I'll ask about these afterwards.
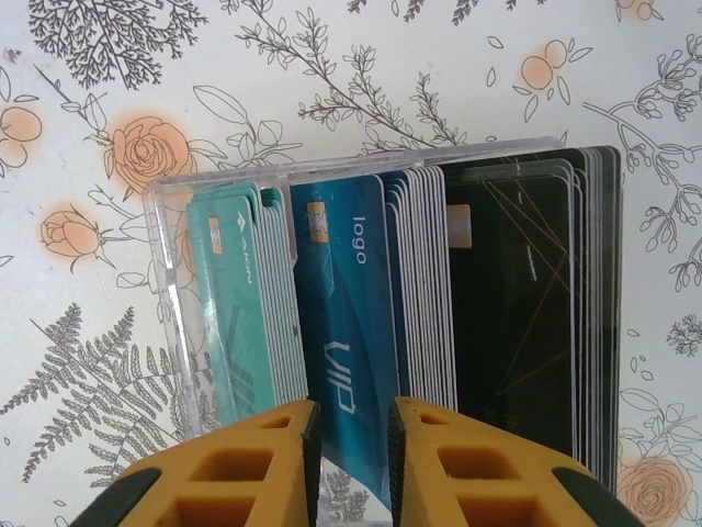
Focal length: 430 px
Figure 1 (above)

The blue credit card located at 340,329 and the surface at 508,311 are 43 mm apart.
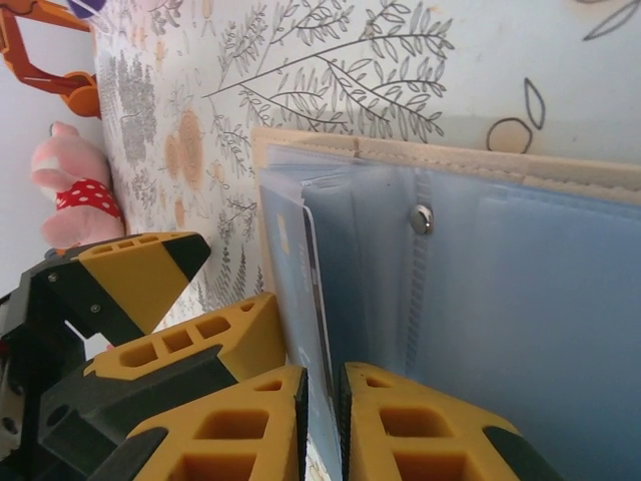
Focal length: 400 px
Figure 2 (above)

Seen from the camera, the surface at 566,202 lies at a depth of 66 mm.
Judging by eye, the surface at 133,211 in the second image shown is 416 mm from the camera.
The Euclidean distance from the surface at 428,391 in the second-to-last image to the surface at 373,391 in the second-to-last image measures 16 mm.
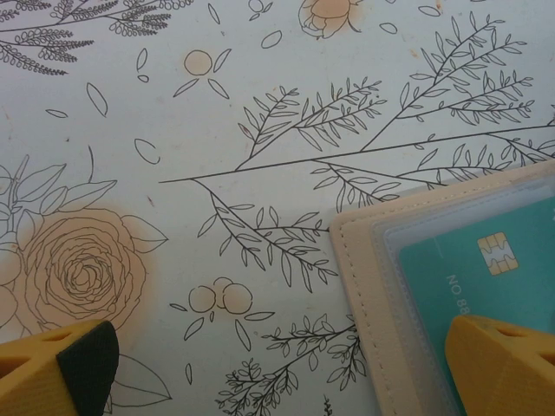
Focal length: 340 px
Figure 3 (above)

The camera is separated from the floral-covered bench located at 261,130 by 110 mm.
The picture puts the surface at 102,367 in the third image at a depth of 87 mm.
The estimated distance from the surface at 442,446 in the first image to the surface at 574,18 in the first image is 165 mm.
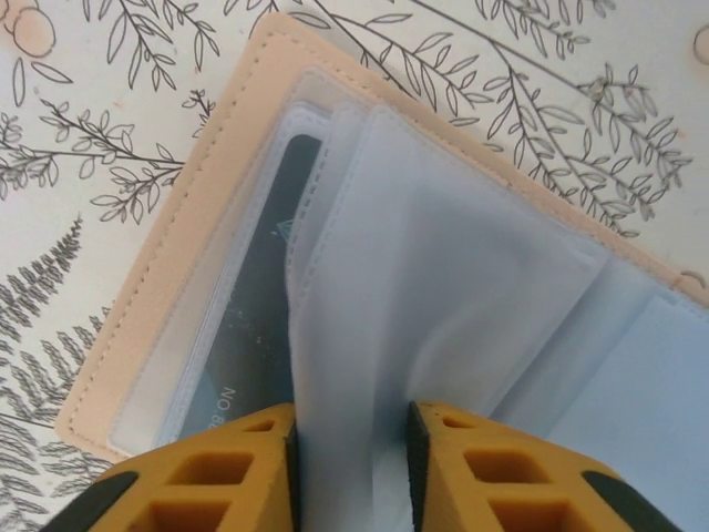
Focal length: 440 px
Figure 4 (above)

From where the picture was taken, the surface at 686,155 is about 93 mm away.
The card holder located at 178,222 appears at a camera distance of 97 mm.
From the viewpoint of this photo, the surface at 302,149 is 93 mm away.
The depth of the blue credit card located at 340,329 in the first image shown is 117 mm.
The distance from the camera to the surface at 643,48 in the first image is 165 mm.
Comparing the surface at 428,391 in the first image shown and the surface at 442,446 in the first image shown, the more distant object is the surface at 428,391 in the first image shown.
